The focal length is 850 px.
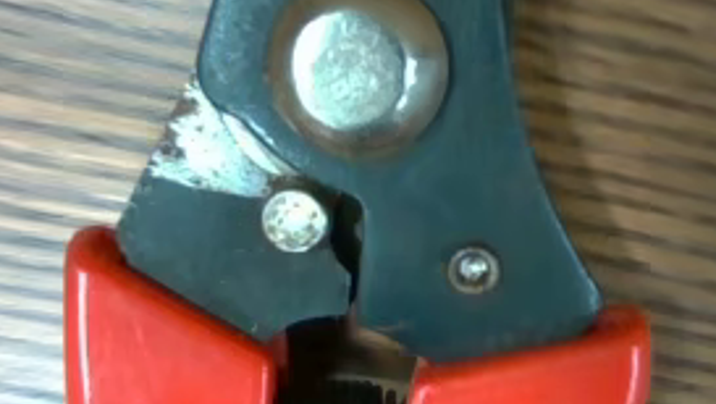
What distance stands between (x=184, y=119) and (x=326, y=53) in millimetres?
14

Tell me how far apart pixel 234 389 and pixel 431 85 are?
0.032 m

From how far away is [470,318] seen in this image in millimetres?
74

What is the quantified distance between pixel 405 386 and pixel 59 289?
3.7 cm

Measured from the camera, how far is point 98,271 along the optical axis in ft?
0.253

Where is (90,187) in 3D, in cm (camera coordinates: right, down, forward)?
(-2.5, -0.1, 8.7)

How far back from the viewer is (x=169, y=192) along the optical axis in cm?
7.6

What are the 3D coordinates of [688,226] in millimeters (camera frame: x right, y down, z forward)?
(32, 2, 79)

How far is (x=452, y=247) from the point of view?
0.237ft

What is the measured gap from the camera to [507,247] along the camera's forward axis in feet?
0.236

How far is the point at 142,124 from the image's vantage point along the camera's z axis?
0.085 metres

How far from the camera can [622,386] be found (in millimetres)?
72

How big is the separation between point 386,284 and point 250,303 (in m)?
0.012

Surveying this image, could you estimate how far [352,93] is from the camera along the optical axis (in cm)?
6.9

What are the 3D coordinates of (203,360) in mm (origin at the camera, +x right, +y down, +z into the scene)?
(-13, 14, 77)

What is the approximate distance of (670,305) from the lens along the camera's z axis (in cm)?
8.2
